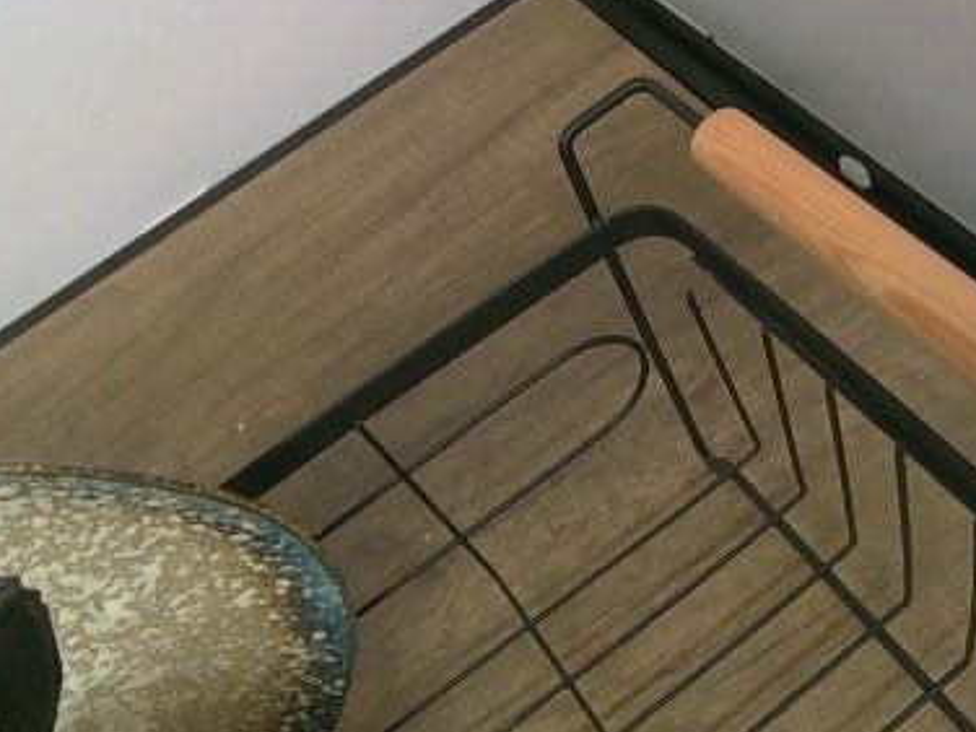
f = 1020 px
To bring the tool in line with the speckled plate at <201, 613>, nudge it left.
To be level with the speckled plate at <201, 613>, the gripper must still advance 16.2cm.
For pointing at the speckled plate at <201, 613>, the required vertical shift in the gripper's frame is down.
